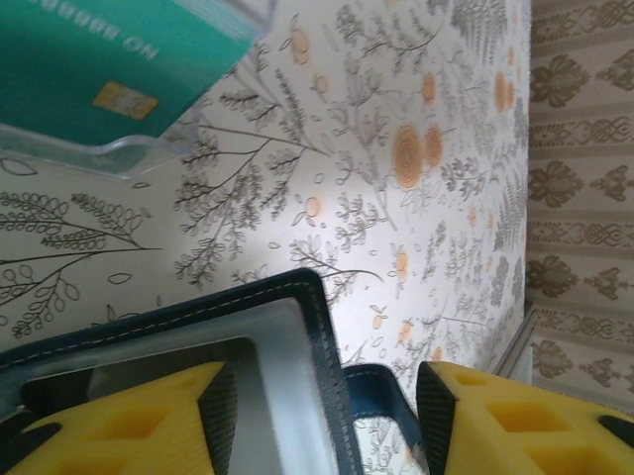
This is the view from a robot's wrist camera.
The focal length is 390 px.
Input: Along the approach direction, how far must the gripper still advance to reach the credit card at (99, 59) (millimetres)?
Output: 8
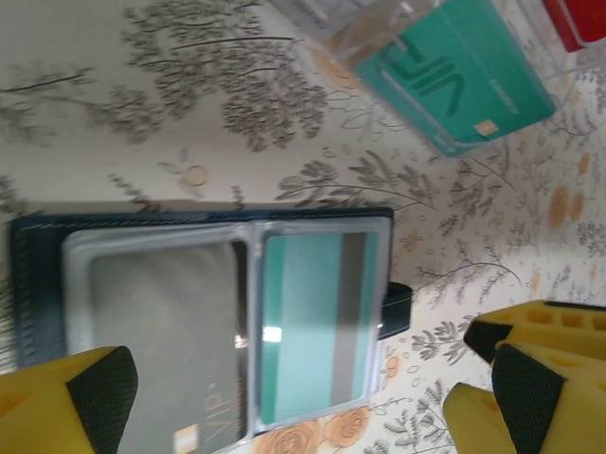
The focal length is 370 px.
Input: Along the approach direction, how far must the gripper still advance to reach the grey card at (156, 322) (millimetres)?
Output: 29
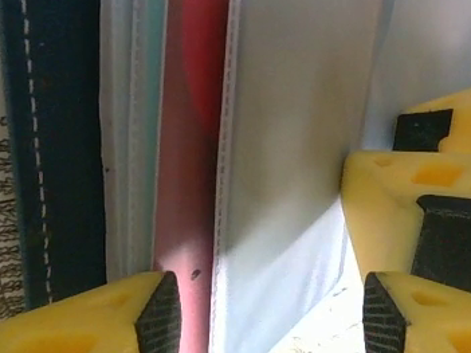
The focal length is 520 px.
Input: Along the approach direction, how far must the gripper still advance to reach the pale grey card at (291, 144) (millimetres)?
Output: 26
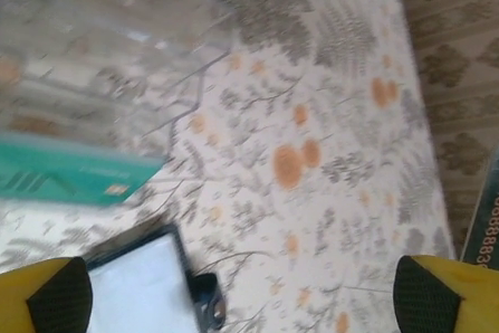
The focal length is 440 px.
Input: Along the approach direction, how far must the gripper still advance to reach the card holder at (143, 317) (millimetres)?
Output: 105
